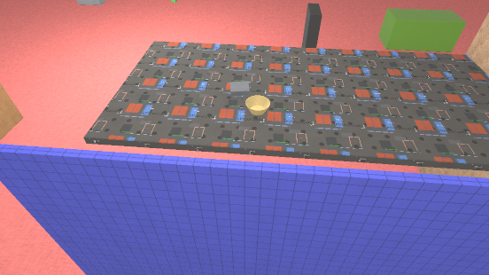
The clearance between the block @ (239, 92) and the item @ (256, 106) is 3.4 centimetres.
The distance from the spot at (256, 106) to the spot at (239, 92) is 8.0 centimetres.
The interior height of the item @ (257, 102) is 3.2 centimetres.
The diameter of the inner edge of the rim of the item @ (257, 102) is 8.1 centimetres.
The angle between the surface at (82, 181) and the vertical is 0 deg.
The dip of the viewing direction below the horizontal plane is 45 deg.
